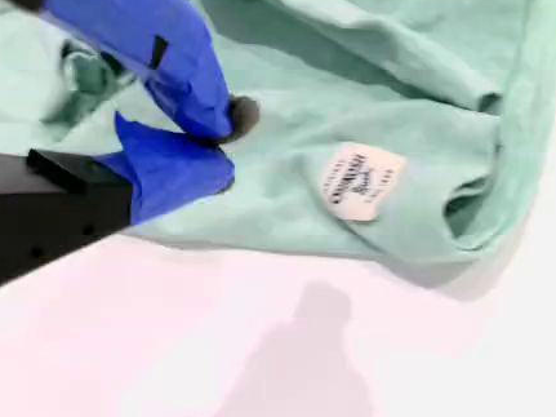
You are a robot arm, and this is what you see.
extra depth of point (x=58, y=354) over point (x=426, y=324): 0.041 m.
point (x=154, y=390) distance from viewpoint: 0.182 m.
sensor-to-point (x=377, y=407) distance: 0.156 m.
point (x=118, y=269) distance to camera: 0.198 m.
point (x=545, y=211) compared to point (x=154, y=322), nearer: Point (x=545, y=211).
point-to-point distance point (x=118, y=269)–point (x=58, y=354): 0.042 m.
